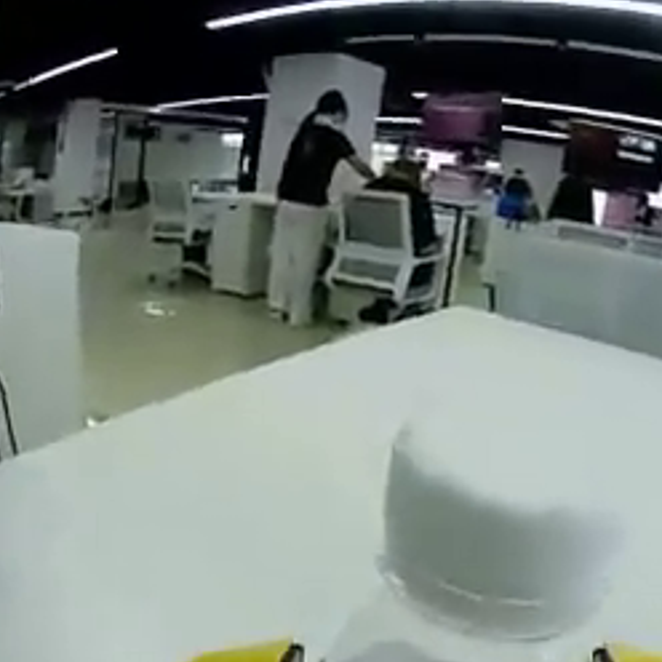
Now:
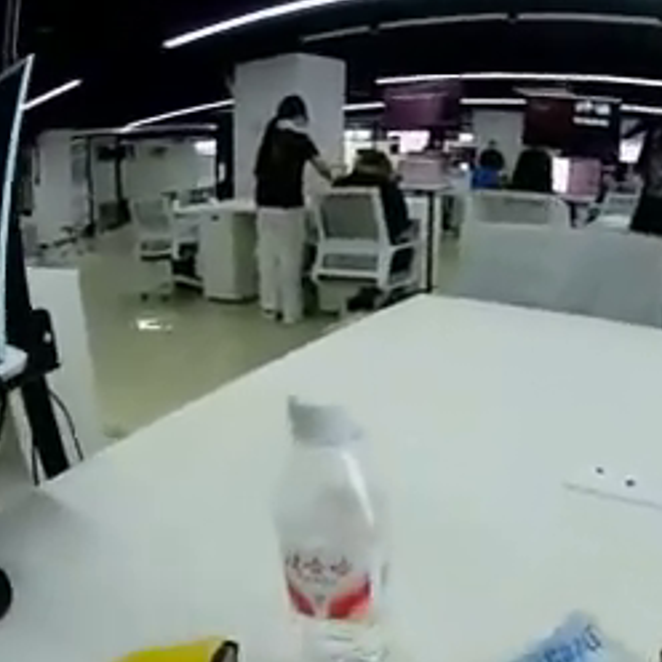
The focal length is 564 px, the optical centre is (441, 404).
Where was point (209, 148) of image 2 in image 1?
[236, 141]
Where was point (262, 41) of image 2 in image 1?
[305, 36]
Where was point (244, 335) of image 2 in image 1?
[248, 331]
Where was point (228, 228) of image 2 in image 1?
[245, 219]
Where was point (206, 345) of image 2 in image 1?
[208, 337]
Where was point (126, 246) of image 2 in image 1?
[140, 226]
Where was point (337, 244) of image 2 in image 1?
[358, 249]
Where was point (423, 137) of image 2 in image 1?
[451, 158]
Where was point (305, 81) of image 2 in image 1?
[344, 82]
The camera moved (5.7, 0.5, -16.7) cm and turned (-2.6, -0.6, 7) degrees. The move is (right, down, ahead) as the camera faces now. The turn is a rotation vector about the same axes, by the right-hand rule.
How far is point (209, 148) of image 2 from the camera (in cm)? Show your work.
Match in image 1: (236, 141)
Lens distortion: too large to triangulate
Depth: about 494.4 cm
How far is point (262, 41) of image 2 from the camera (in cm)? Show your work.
Match in image 1: (305, 36)
Lens distortion: too large to triangulate
Depth: about 457.6 cm
